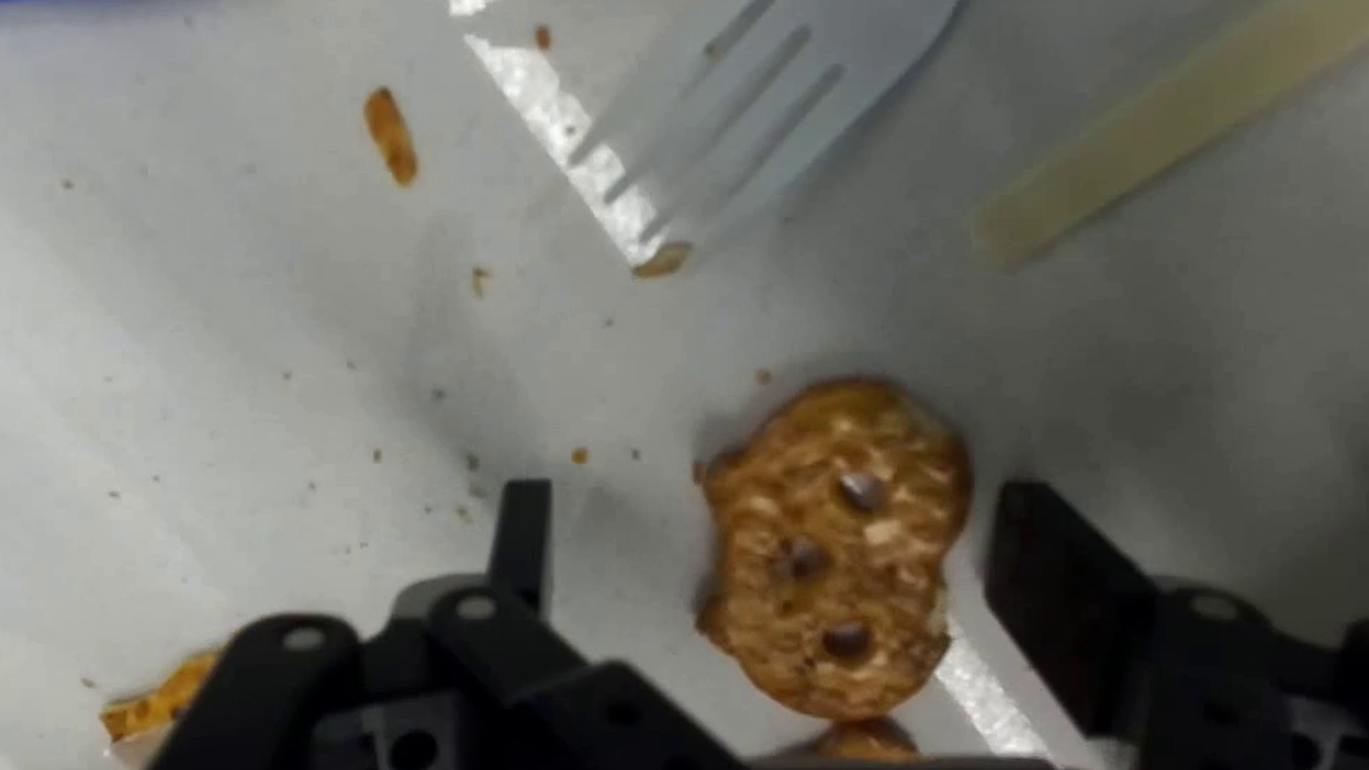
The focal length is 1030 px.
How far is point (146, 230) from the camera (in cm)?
16.2
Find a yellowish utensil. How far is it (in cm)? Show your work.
Position in the image: (1201, 103)
Opposite edges: (1202, 48), (1246, 118)
Span in the image = sqrt((1246 - 1202)**2 + (118 - 48)**2) = 83 px
Real span ~ 1.1 cm
Distance from the camera = focal length * real span / span in the image = 1030 * 1.1 / 83 = 13.7 cm
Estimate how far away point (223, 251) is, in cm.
16.1
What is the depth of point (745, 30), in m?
0.14
